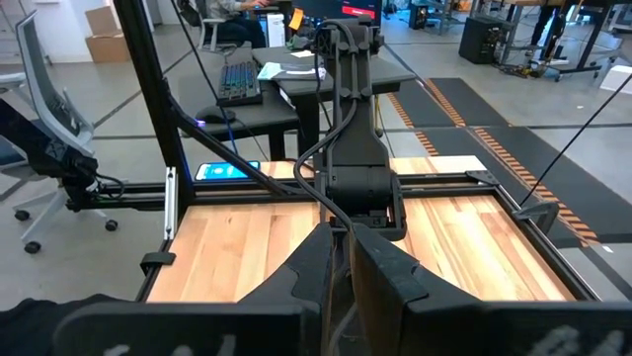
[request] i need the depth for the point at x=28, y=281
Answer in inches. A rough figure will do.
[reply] About 61 in.
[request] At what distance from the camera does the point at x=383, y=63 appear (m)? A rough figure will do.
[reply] About 1.20 m.
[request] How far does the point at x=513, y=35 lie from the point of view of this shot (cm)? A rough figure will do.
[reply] About 436 cm.
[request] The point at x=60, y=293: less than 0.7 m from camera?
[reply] No.
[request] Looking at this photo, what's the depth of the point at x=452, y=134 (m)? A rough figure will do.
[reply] About 2.80 m.
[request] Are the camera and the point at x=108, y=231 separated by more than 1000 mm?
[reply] Yes.
